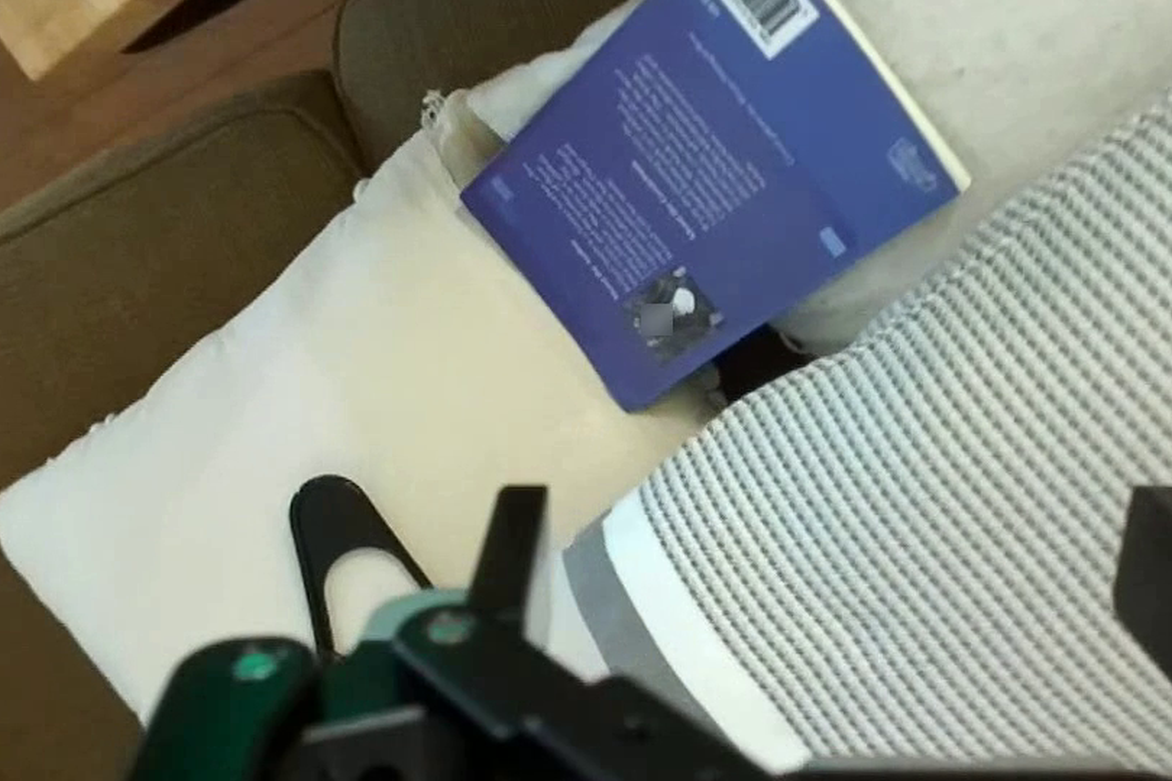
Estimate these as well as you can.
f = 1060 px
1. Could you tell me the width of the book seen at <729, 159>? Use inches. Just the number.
6.0
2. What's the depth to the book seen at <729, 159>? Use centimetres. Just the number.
50.3
